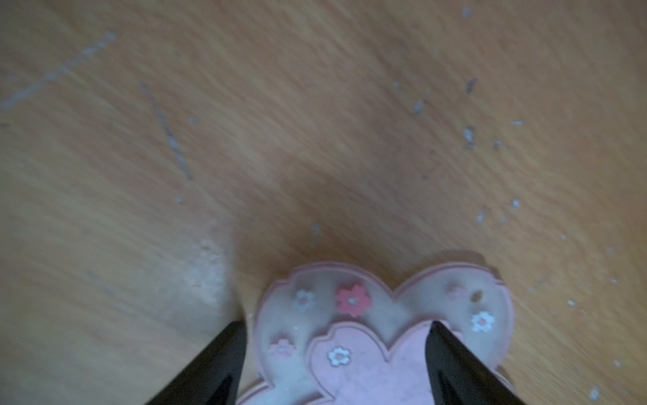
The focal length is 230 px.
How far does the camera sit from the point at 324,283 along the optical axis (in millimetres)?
103

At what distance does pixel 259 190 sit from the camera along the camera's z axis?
9.3 cm

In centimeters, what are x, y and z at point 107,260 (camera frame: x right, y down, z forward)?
(-8.8, 2.2, 9.1)

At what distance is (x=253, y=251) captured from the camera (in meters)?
0.10

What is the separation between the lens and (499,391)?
0.198 feet

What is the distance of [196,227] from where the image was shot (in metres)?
0.09

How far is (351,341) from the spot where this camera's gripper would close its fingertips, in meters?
0.02

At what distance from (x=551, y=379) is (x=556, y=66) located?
15.5 centimetres

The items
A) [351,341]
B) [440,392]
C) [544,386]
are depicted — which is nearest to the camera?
[440,392]

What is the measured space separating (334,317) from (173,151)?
0.09m

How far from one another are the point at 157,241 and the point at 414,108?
11.8cm

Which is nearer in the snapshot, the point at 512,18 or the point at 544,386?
the point at 512,18

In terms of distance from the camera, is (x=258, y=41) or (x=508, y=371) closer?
(x=258, y=41)

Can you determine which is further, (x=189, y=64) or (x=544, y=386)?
(x=544, y=386)

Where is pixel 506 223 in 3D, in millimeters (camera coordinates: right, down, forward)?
(87, 10, 109)

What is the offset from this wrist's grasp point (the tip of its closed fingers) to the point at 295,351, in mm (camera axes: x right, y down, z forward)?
(-14, 14, 10)

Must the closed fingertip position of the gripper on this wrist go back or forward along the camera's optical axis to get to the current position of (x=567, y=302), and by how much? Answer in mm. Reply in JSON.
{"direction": "forward", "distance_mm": 24}

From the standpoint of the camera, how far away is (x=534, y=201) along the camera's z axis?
10.8cm

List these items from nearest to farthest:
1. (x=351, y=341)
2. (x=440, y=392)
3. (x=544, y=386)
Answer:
(x=440, y=392)
(x=351, y=341)
(x=544, y=386)

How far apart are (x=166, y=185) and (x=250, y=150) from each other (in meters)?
0.04

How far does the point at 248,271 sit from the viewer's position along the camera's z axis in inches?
3.85

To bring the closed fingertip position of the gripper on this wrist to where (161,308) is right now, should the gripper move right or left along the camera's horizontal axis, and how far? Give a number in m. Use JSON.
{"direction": "left", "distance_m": 0.070}

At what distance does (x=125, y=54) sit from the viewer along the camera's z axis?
81 millimetres

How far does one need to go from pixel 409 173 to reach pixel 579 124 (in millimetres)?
84

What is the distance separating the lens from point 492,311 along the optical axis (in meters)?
0.11

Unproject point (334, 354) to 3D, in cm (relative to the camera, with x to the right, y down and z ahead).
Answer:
(0.4, 6.7, 10.7)
